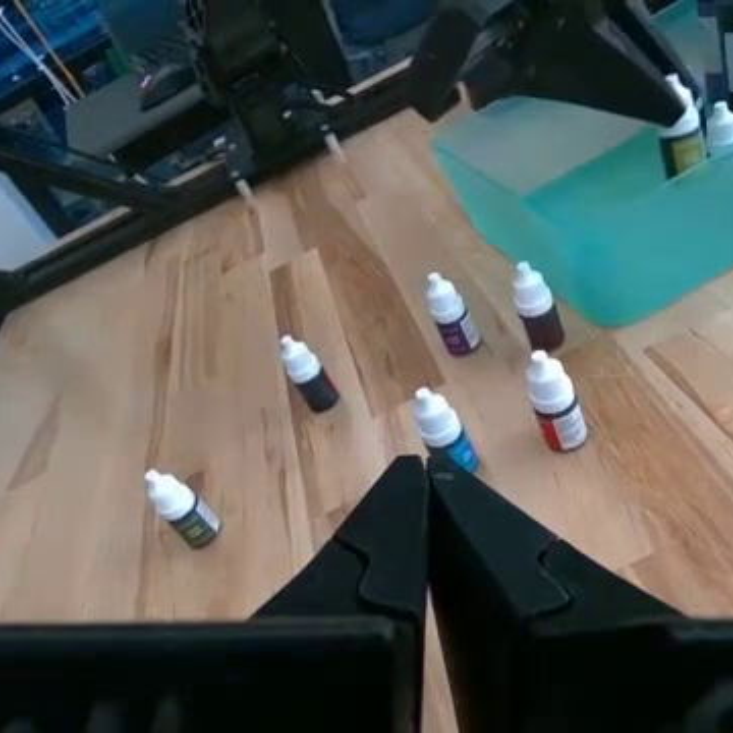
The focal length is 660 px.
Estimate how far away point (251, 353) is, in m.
0.457
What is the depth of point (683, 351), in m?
0.299
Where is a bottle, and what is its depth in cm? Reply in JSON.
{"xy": [178, 505], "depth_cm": 31.4}
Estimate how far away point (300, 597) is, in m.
0.061
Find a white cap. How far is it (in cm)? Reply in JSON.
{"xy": [440, 428], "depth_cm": 27.7}
